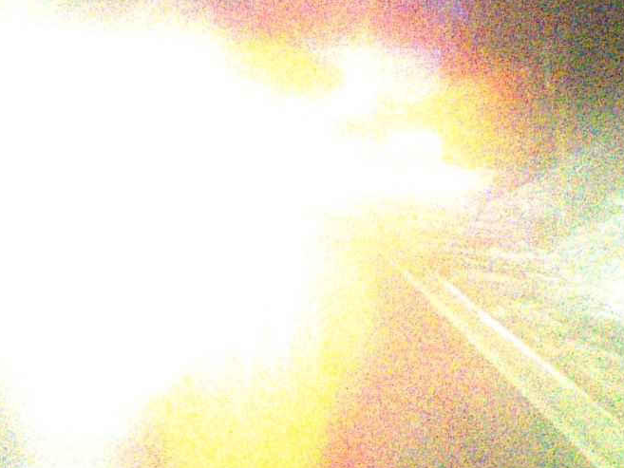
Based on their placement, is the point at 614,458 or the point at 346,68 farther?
the point at 346,68

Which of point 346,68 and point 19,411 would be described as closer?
point 19,411

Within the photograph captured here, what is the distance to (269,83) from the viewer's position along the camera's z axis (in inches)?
1571

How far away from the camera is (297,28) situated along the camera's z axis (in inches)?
1564

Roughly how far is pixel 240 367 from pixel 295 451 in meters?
2.84

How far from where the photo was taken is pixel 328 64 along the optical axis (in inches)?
1568

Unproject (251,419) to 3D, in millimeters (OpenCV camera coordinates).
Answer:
(-336, 966, 8505)

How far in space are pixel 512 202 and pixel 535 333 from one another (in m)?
20.3

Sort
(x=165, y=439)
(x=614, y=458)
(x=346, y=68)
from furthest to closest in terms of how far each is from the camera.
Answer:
(x=346, y=68), (x=165, y=439), (x=614, y=458)

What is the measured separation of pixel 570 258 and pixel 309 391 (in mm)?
10926

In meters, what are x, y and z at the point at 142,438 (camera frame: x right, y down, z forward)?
(-0.89, 1.02, 8.15)

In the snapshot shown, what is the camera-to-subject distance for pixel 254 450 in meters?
7.67

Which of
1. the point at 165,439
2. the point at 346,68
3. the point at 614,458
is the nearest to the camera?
the point at 614,458

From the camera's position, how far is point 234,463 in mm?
7509

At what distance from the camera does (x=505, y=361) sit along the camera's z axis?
1071 cm

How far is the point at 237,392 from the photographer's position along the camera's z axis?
9454 millimetres

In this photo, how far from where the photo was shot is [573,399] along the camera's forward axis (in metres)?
8.98

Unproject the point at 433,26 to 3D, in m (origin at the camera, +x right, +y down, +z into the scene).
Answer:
(2.53, -4.13, 31.78)

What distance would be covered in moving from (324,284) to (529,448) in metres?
24.3

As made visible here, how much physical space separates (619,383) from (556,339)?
1.91 metres

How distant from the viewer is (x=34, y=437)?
807 cm

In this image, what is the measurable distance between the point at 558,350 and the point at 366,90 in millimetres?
29585
